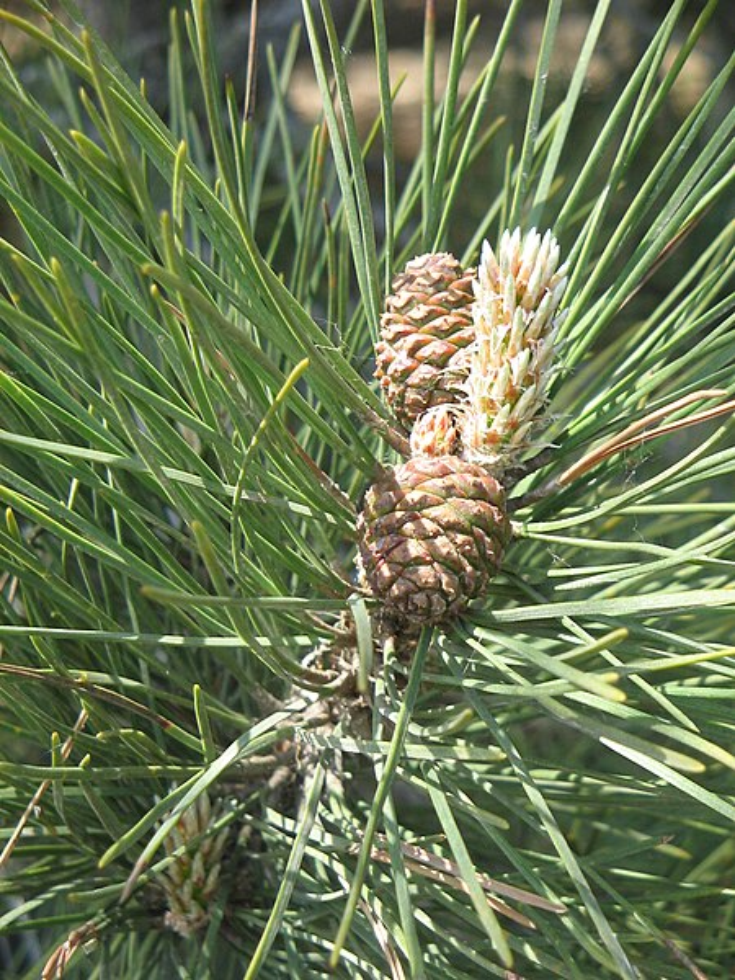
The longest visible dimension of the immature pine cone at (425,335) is four centimetres.
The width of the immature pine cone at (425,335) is two centimetres.
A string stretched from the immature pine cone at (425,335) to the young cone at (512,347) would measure three centimetres.
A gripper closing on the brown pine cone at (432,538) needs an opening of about three centimetres.
